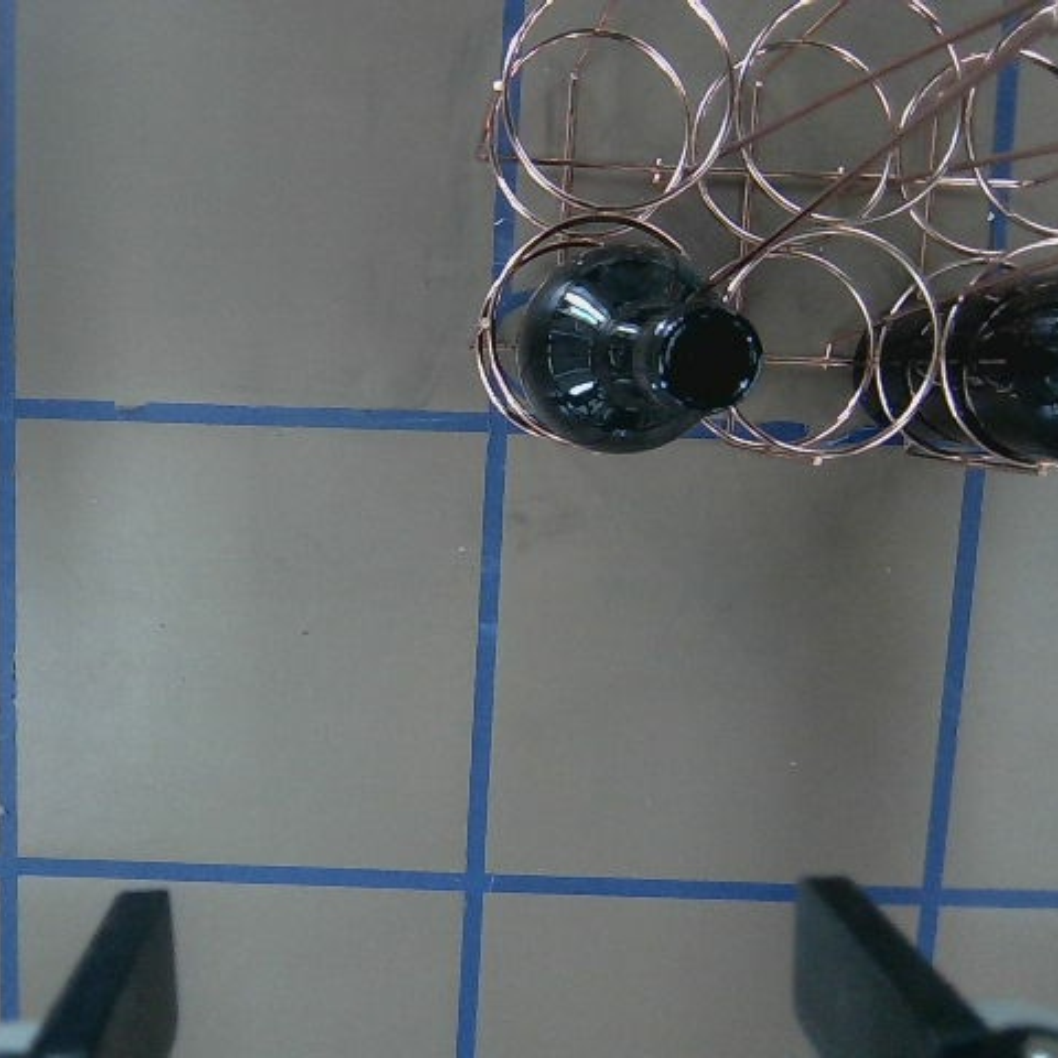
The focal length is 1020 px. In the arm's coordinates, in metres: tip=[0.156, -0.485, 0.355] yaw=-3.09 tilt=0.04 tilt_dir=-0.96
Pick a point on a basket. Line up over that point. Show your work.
Basket: pixel (728, 133)
Going straight down, the gripper lands at: (442, 599)
Gap right in the picture ≈ 0.129 m
Gap up in the picture ≈ 0.213 m
Picture right, in the arm's axes = (cos(yaw), sin(yaw)) = (cos(-3.09), sin(-3.09)) = (-0.999, -0.052)
Picture up, in the arm's axes = (-sin(yaw), cos(yaw)) = (0.052, -0.999)
Move = gap right * picture right + gap up * picture up = 0.129 * (-0.999, -0.052) + 0.213 * (0.052, -0.999) = (-0.118, -0.219) m
Target = tip + move = (0.156, -0.485) + (-0.118, -0.219) = (0.038, -0.704) m
Length of the move = sqrt((-0.118)^2 + (-0.219)^2) = 0.249 m
Lined up to begin with (within 0.02 m)? 0.249 >= 0.02, so no
